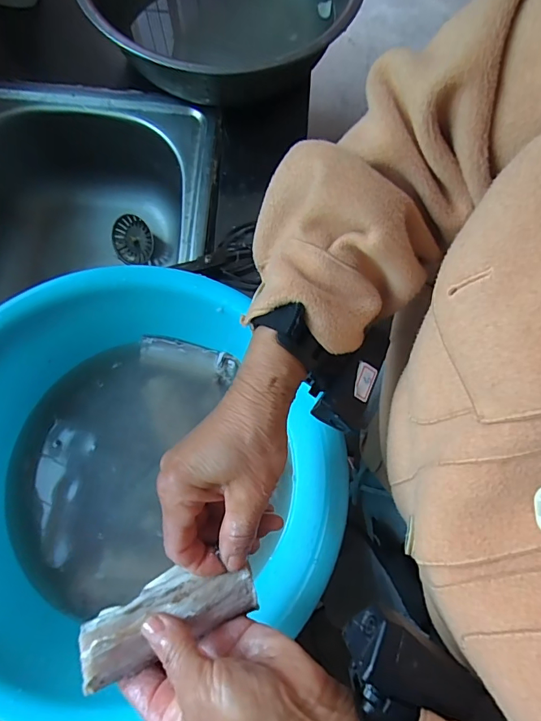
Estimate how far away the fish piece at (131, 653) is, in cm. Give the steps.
Opposite edges: (80, 665), (251, 572)
Actual size: about 11.5 cm
Size in the image = sqrt((251 - 80)^2 + (665 - 572)^2) = 195 px
Focal length: about 430 px
Distance = focal length * actual size / size in the image = 430 * 11.5 / 195 = 25.4 cm
